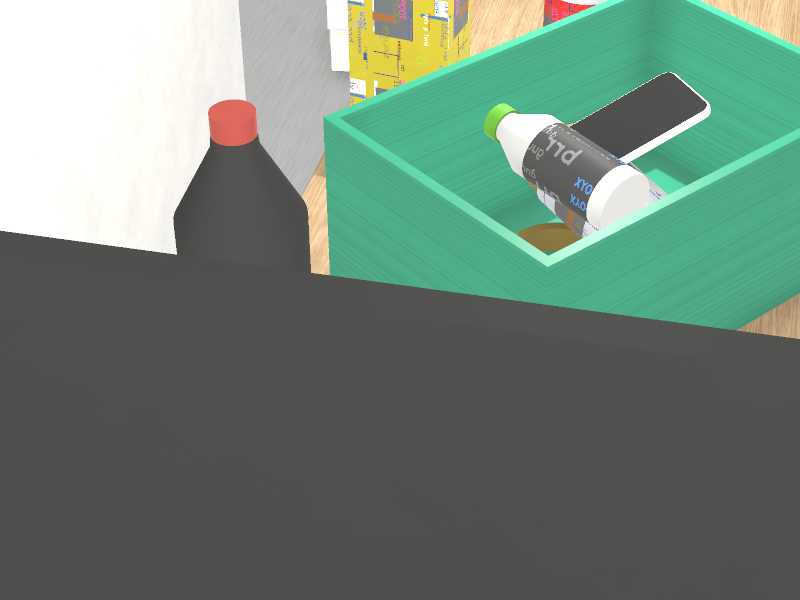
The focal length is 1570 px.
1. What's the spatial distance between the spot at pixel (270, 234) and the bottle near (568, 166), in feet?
My estimate is 1.0 feet.
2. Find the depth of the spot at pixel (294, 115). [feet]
9.0 feet, roughly.
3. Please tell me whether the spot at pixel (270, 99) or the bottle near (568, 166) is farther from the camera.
It would be the spot at pixel (270, 99).
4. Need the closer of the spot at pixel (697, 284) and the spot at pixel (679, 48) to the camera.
Pretty sure it's the spot at pixel (697, 284).
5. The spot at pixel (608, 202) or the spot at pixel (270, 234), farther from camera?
The more distant is the spot at pixel (608, 202).
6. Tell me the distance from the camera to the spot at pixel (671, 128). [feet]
4.2 feet.
